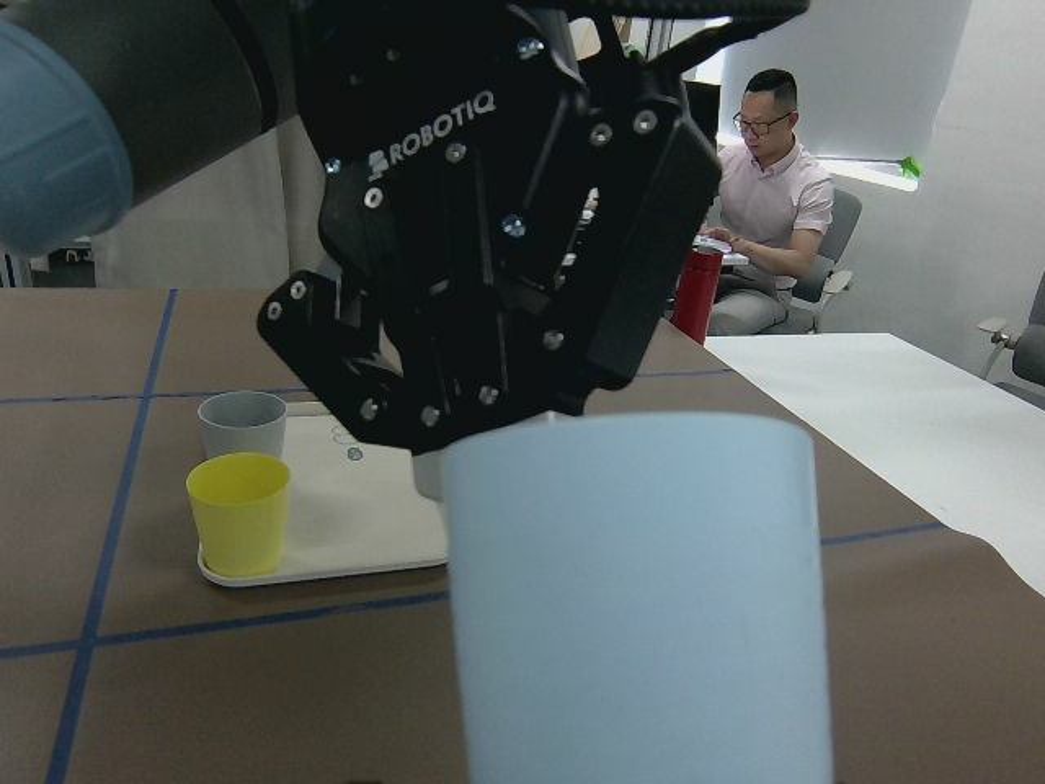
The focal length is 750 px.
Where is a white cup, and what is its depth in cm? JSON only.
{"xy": [637, 592], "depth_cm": 13.2}
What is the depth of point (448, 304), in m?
0.205
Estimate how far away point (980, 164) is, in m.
2.748
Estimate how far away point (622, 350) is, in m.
0.190
